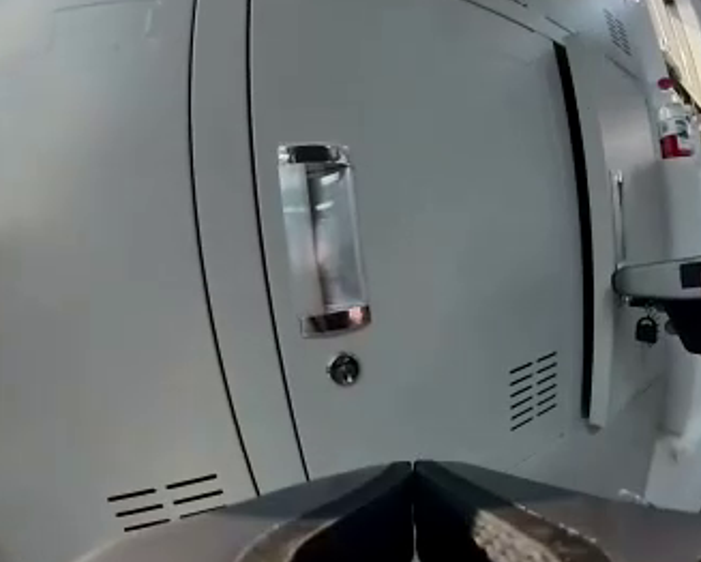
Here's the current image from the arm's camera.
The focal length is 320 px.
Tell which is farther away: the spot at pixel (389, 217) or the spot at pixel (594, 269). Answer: Comparing the spot at pixel (389, 217) with the spot at pixel (594, 269), the object at greater depth is the spot at pixel (594, 269).
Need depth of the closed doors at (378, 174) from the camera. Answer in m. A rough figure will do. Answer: Along the camera's viewing axis, the closed doors at (378, 174) is 0.20 meters out.
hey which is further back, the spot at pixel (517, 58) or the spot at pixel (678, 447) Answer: Checking the spot at pixel (517, 58) against the spot at pixel (678, 447), the farther from the camera turns out to be the spot at pixel (678, 447).
